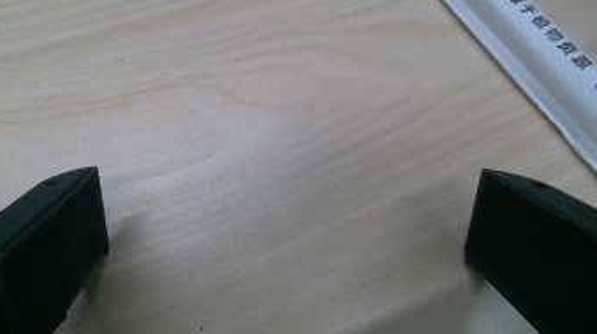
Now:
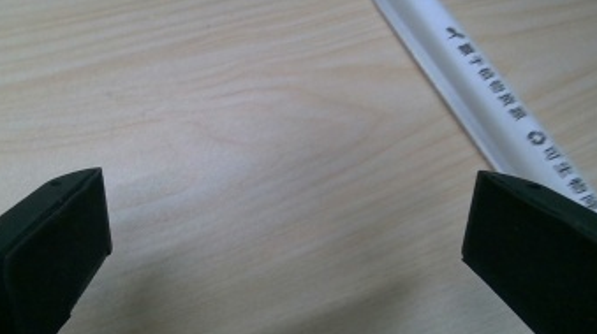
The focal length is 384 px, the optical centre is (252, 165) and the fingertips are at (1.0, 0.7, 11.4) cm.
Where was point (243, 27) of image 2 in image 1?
out of view
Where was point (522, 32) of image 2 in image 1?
out of view
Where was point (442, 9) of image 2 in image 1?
out of view
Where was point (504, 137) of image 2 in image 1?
[567, 90]
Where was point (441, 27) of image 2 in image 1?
out of view
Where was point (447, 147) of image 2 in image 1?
[499, 105]
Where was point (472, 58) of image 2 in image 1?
[523, 7]
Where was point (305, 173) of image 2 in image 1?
[342, 136]
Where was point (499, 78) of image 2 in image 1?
[555, 26]
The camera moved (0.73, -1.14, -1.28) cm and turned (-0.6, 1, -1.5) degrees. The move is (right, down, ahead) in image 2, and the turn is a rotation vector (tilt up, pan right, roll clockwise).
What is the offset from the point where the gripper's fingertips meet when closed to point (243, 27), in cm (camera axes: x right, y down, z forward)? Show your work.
Same point in image 1: out of view, so can't triangulate
Depth ≈ 15.2 cm
Right of the camera = (x - centre x) × depth / focal length = (243 - 252) × 15.2 / 384 = -0.4 cm
Down from the camera = (y - centre y) × depth / focal length = (27 - 165) × 15.2 / 384 = -5.5 cm
Offset = (right, down, depth) - fingertips = (-0.4, -5.5, 15.2) - (1.0, 0.7, 11.4) = (-1.4, -6.2, 3.8) cm
Between the fingers? no
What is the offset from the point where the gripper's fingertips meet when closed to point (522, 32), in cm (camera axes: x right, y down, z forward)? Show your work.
Same point in image 1: out of view, so can't triangulate
Depth ≈ 15.4 cm
Right of the camera ≈ 11.0 cm
Down from the camera ≈ -5.4 cm
Offset = (right, down, depth) - fingertips = (11.0, -5.4, 15.4) - (1.0, 0.7, 11.4) = (10.0, -6.1, 4.0) cm
Between the fingers? no
